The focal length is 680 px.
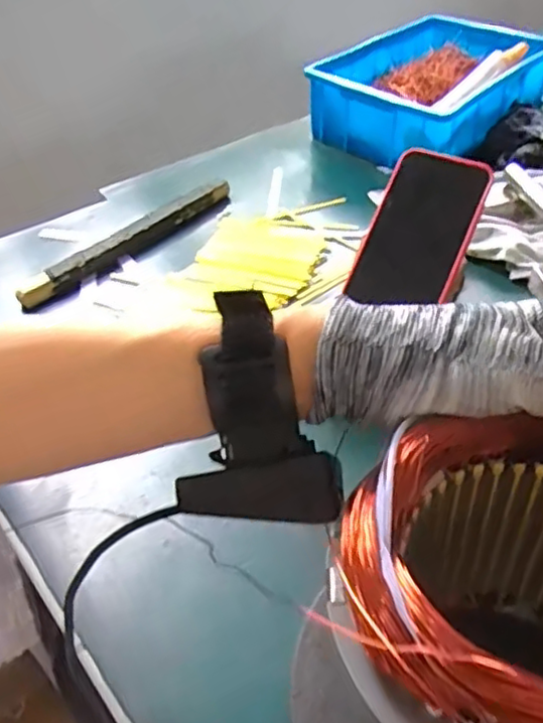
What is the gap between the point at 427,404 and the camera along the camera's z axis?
266 mm

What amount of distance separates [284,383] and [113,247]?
438 mm

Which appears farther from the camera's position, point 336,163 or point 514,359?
point 336,163

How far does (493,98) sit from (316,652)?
0.664m

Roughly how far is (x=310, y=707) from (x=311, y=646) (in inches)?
1.25

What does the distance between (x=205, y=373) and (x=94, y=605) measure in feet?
0.707

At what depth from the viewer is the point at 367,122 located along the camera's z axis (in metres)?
0.793

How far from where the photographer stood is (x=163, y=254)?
2.260 ft

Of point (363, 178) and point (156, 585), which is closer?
point (156, 585)

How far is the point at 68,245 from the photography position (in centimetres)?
70.8

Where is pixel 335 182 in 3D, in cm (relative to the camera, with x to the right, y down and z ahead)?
(7.5, -20.7, 78.9)

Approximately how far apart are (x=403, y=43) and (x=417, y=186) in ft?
1.544

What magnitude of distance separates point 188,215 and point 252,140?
0.199m

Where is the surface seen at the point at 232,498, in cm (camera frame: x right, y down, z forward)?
(-1.7, 6.0, 29.6)

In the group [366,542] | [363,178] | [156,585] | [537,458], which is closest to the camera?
[366,542]

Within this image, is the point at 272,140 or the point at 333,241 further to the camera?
the point at 272,140

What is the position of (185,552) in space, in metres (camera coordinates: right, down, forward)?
(-0.054, 0.121, 0.430)

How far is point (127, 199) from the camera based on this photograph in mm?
773

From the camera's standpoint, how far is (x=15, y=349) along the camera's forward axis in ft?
0.881

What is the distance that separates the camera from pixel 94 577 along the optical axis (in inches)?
16.73

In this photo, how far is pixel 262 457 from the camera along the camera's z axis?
290 millimetres

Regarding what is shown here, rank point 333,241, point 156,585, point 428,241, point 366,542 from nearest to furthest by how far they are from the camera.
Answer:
point 366,542, point 156,585, point 428,241, point 333,241

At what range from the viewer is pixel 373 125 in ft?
2.591
